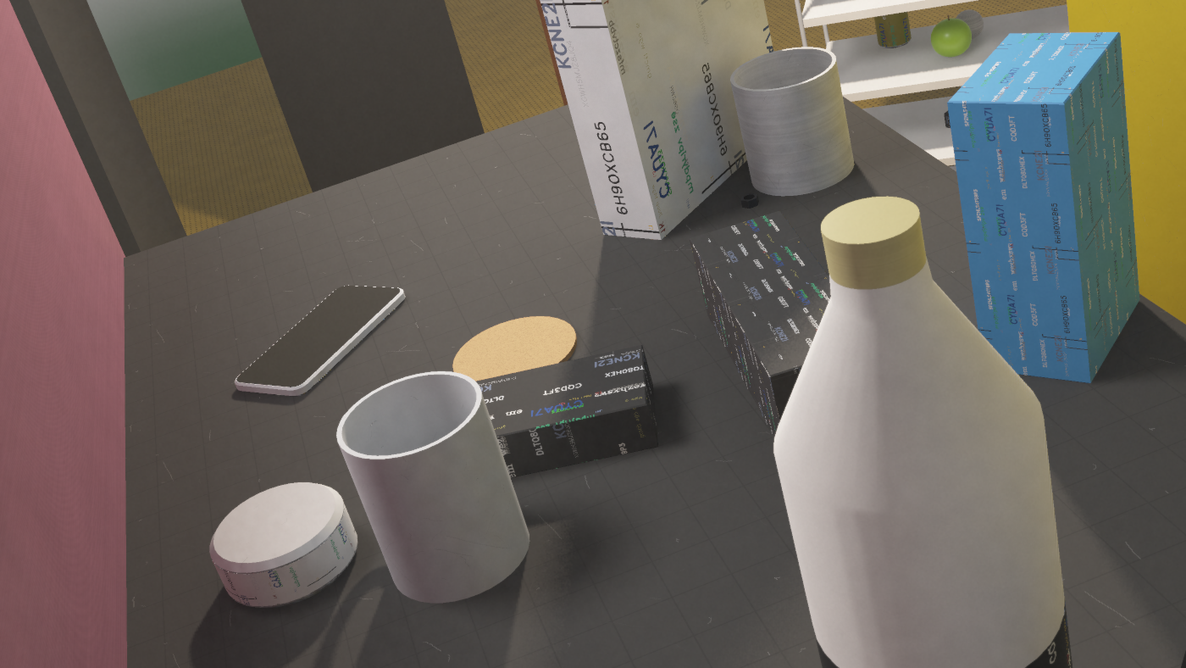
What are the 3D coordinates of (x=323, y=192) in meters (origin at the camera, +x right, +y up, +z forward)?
(-0.263, 0.138, 1.448)

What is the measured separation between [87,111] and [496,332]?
5.122 feet

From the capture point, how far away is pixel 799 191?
1187 mm

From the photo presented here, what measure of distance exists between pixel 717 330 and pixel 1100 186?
280 mm

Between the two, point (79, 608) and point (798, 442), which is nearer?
point (798, 442)

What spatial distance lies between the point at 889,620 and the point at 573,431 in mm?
459

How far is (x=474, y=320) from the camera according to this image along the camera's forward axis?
114.0 centimetres

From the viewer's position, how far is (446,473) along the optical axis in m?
0.812

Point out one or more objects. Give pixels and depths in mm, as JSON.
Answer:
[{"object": "phone", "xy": [319, 341], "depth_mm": 1156}, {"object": "bottle", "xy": [917, 470], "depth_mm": 453}]

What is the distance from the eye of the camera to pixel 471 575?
2.769 ft

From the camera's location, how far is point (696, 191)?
1211 millimetres

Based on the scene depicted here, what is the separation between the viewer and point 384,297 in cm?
119.4

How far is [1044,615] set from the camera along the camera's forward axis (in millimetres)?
492

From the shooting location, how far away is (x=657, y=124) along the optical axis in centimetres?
115.6

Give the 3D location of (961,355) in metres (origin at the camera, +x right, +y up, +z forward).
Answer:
(0.113, -0.007, 0.457)

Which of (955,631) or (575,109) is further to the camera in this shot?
(575,109)

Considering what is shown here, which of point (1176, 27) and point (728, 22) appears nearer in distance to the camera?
point (728, 22)

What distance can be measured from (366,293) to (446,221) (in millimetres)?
136
